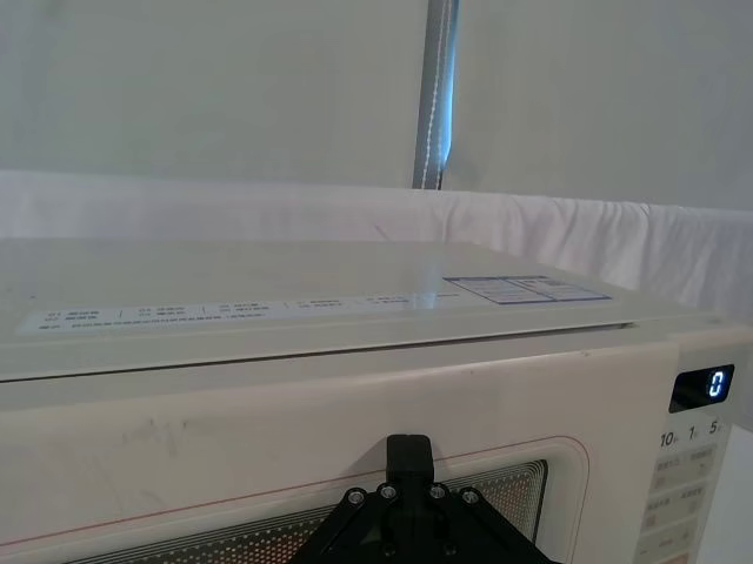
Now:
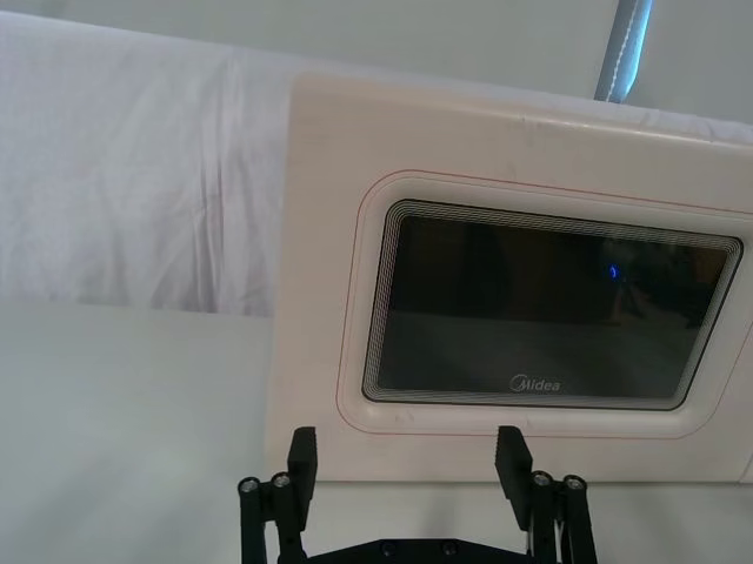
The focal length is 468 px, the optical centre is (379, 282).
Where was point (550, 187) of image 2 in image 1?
[236, 497]
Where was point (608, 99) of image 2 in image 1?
[426, 169]
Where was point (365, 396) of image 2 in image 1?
out of view
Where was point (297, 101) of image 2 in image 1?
out of view
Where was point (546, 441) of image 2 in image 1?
out of view
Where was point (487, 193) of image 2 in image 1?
[121, 540]
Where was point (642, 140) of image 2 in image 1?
[371, 395]
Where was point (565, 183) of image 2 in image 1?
[261, 484]
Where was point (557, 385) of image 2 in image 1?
out of view
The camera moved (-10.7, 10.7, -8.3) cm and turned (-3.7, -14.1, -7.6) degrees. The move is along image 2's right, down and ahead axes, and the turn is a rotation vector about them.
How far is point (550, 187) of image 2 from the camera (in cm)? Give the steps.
In image 1: (236, 497)
Lens distortion: small
With the camera's turn undone = (236, 497) rotated by (3.7, 14.1, 7.6) degrees = (334, 440)
Parallax in y = 440 - 187 = 253 px
Pixels from centre = 440 - 282 = 158 px
Depth = (focal length * move down - pixels from centre * move ahead) / parallax = (468 * 10.7 - 158 * (-8.3)) / 253 = (5007.6 - (-1311.4)) / 253 = 6319 / 253 = 25.0 cm
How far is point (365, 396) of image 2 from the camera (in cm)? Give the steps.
In image 1: out of view, so can't triangulate
Depth: about 28.3 cm
